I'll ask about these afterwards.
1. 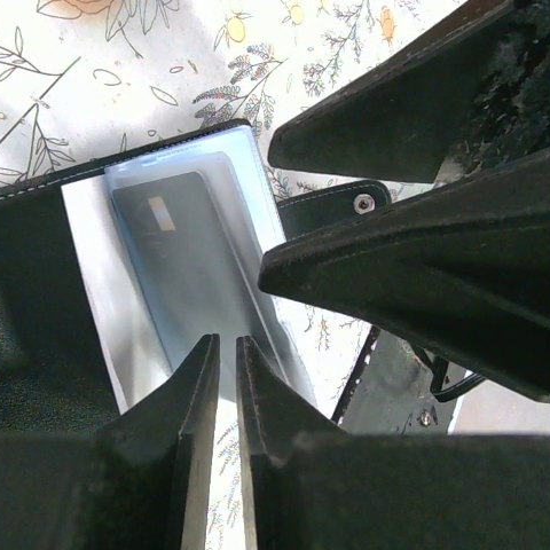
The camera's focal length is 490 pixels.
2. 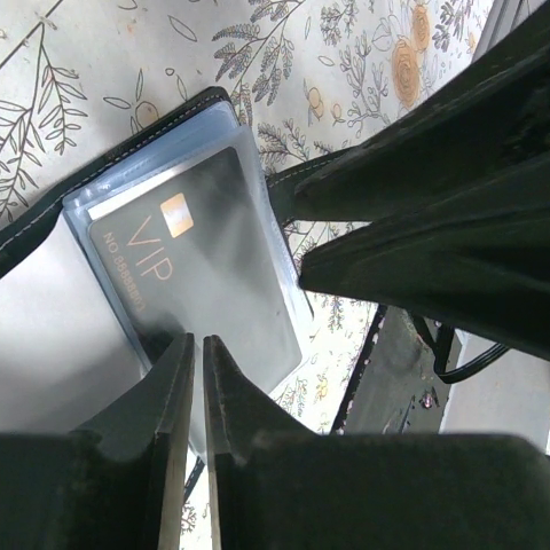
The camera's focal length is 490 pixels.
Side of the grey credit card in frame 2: left.
